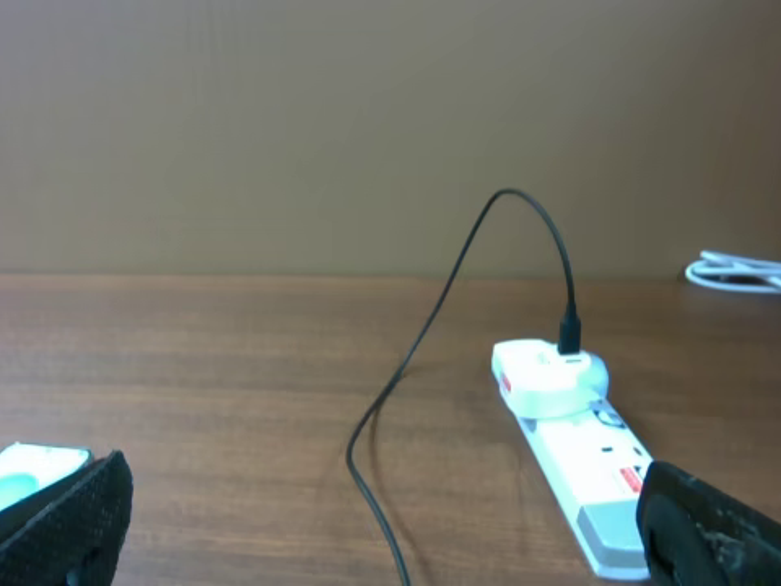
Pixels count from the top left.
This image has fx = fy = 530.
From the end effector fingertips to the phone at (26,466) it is 36 cm.
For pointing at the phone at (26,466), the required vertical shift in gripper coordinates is down.
